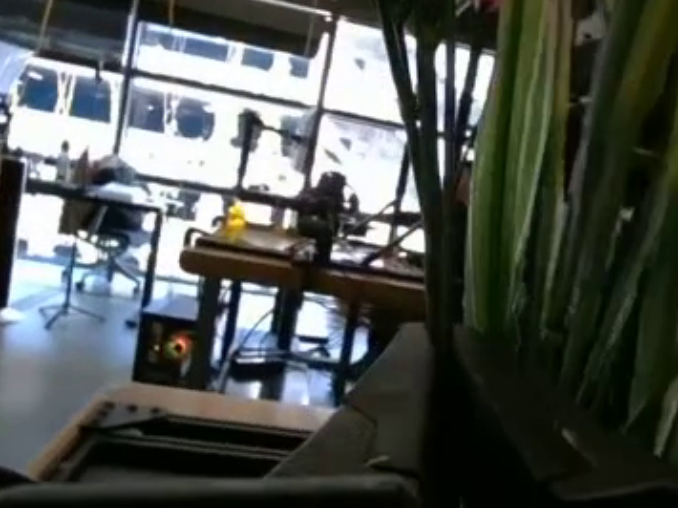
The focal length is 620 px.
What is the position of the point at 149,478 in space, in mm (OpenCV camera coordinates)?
(-143, 171, 482)

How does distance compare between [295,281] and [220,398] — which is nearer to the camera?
[220,398]

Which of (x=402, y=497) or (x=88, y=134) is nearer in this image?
(x=402, y=497)

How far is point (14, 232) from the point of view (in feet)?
11.56

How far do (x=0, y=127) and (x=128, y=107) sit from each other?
858 mm

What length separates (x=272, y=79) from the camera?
14.238ft

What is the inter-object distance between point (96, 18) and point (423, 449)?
15.568 feet

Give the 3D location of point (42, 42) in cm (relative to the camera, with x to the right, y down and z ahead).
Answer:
(-195.0, -139.8, 421.0)

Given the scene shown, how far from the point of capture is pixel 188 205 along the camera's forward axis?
4.06 metres

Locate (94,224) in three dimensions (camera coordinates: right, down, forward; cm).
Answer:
(-150.5, -18.4, 394.0)

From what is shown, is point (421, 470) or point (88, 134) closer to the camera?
point (421, 470)

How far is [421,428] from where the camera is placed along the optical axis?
0.07 m

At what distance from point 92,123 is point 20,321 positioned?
146.1 cm

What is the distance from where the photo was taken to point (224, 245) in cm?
190.3

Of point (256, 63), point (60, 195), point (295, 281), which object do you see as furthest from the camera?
point (256, 63)

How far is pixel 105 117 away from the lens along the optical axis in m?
4.24

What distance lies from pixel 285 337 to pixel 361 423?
10.442 feet

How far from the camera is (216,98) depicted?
14.115 feet

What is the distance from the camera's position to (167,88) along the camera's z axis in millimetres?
4275

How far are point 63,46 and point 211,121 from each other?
3.503ft

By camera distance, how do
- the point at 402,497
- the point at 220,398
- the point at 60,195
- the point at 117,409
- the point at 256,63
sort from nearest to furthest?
the point at 402,497 → the point at 117,409 → the point at 220,398 → the point at 60,195 → the point at 256,63

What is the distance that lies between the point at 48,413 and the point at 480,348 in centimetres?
273.3

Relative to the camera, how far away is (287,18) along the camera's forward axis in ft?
14.12
